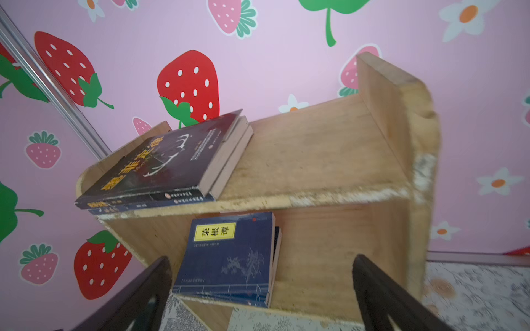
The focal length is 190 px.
[request] does the gripper's pointing line pass within 4.9 centimeters of the black book at <172, 168>
Reply YES or NO.
[reply] NO.
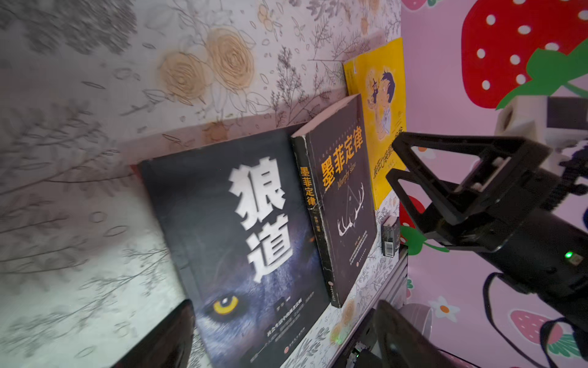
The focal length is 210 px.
[request] does the gripper's pointing line pass within 3 centimeters of the black paperback book at <225, 192>
Reply YES or NO.
[reply] NO.
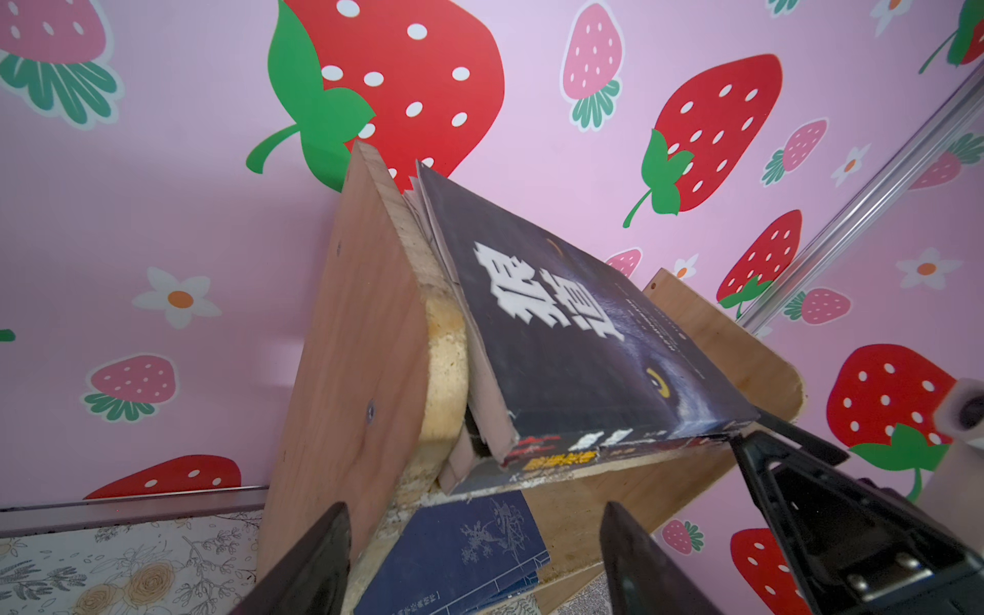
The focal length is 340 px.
[request] does the gripper's pointing line pass within 3 centimeters of the black book at <592, 381>
Reply YES or NO.
[reply] NO.
